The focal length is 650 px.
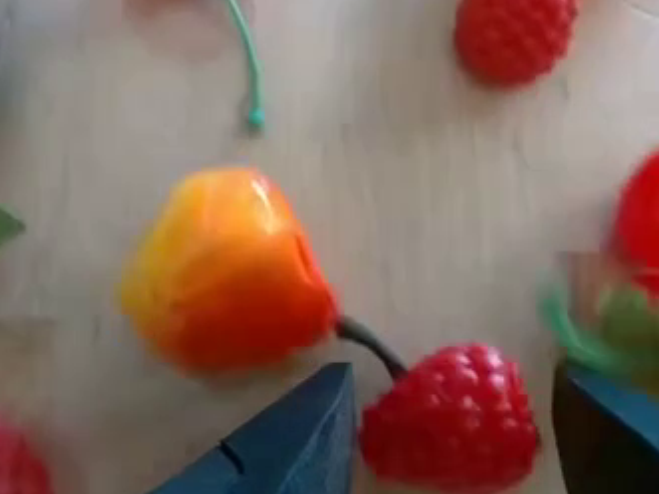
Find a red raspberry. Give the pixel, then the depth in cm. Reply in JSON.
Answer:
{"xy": [450, 421], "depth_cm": 9.7}

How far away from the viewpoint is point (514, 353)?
0.371ft

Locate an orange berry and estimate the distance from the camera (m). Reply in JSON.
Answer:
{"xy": [227, 269], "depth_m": 0.092}

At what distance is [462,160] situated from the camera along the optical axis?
0.123 m

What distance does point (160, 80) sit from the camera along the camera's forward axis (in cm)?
12.2

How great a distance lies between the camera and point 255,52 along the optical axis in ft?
0.413

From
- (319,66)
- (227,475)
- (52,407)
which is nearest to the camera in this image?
(227,475)

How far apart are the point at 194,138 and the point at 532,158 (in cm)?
6.4

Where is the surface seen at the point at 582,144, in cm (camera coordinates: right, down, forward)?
(5.1, -2.1, 12.7)

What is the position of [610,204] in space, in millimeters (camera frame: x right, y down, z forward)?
(56, -9, 124)

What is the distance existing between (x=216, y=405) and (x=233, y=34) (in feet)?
0.224

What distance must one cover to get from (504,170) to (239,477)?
0.263 ft

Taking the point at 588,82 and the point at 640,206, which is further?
the point at 588,82

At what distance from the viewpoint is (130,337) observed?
0.108 m

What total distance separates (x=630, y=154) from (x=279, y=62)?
72 mm

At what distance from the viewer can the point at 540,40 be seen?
0.388 ft

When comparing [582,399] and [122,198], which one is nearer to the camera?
[582,399]

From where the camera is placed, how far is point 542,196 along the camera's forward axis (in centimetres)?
12.3

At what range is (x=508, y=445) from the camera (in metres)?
0.096
